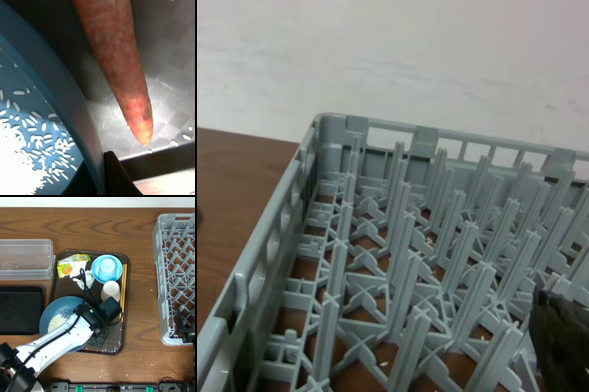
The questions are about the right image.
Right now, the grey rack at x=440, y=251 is 29.8 cm from the gripper tips.
